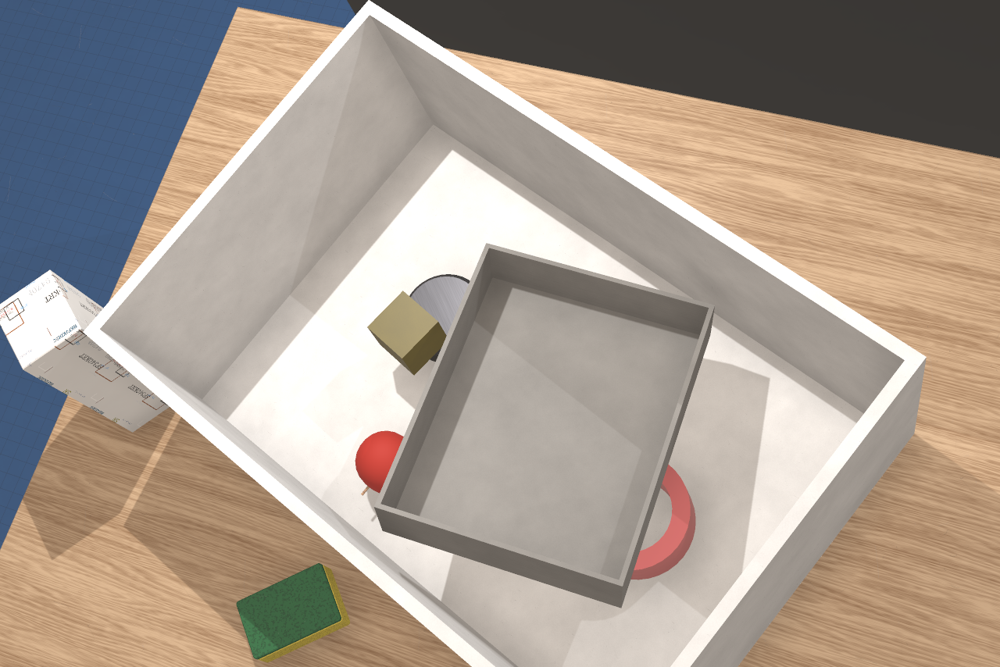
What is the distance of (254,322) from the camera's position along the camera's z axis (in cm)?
144.8

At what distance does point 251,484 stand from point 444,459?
0.832ft

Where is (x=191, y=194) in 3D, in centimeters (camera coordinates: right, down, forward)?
(-33.7, -15.2, 154.3)

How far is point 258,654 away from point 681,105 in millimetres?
686

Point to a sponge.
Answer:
[292, 613]

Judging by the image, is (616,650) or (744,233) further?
(744,233)

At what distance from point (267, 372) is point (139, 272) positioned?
222 mm

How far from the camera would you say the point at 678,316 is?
1.29 metres

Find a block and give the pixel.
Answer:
(408, 333)

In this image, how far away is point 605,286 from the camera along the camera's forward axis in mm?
1291

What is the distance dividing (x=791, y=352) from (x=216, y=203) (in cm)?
54.1

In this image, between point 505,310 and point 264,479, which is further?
point 505,310

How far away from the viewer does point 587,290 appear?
4.293 ft

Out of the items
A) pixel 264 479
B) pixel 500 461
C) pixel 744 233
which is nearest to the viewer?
pixel 264 479

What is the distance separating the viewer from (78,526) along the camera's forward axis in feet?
4.73

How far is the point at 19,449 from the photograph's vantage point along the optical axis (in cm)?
241.3

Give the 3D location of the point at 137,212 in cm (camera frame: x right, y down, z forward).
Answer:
(-64.9, -21.6, 251.9)

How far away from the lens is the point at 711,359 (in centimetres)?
134.3

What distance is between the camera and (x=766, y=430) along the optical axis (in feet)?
4.29
